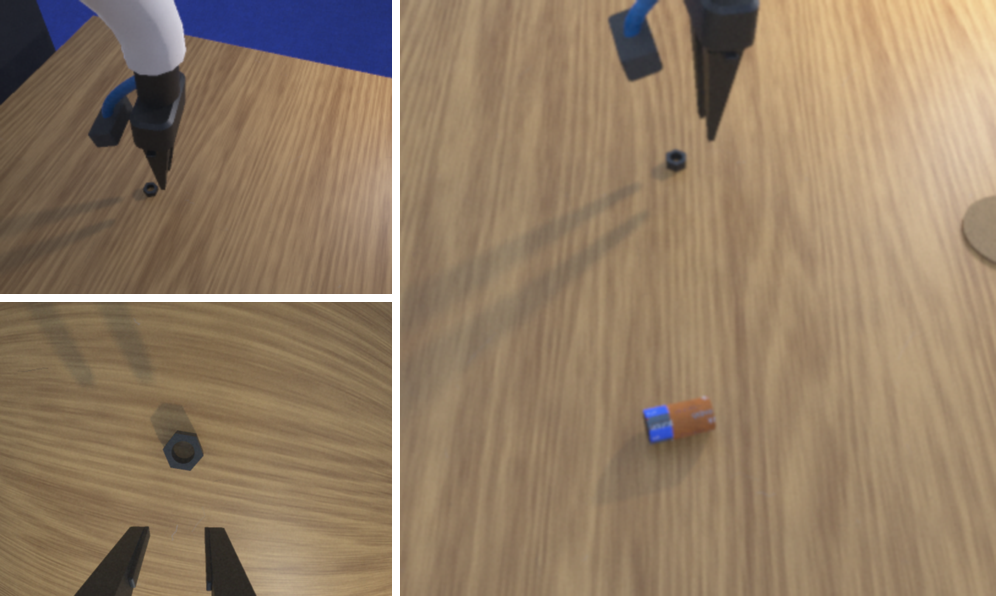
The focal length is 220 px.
Of the surface at [233, 367] and the surface at [178, 557], nearest the camera position is the surface at [233, 367].
Measured point to point, the surface at [31, 355] and the nut near [181, 461] are 127 millimeters apart.
Along the camera's viewing axis, the nut near [181, 461] is 122 millimeters out.
Of the surface at [126, 398] and the surface at [39, 530], the one nearer the lens is the surface at [126, 398].
Measured from the camera, the surface at [31, 355] is 112 millimeters away.
From the viewpoint of this photo, the surface at [135, 316] is 108 millimeters away.
The direct distance between the surface at [178, 557] and the surface at [126, 398] works out to 115 millimeters.
The distance from the camera to the surface at [329, 324] is 105 millimeters.
